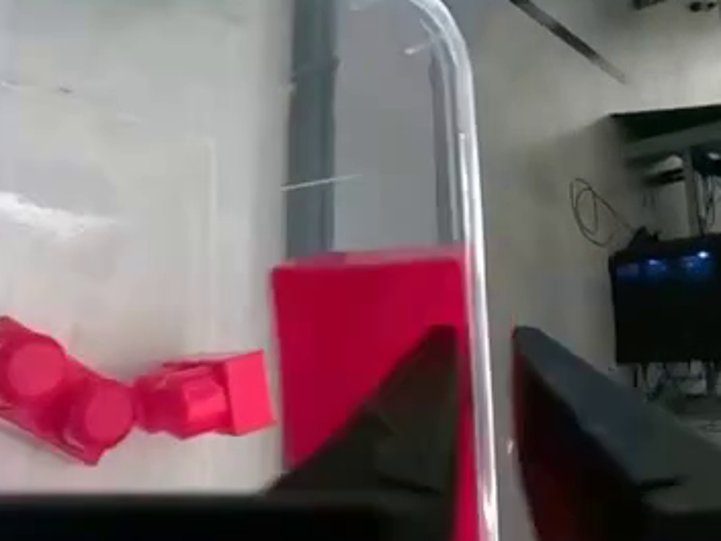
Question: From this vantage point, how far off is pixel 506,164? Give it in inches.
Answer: 81.1 inches

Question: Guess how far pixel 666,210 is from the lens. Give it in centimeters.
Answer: 298.5 centimeters

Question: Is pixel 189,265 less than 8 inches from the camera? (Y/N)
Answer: N

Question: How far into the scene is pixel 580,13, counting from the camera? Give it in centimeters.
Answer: 265.0 centimeters

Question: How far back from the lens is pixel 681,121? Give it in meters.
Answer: 2.696 meters

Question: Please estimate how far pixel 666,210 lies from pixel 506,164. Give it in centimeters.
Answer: 134.0 centimeters

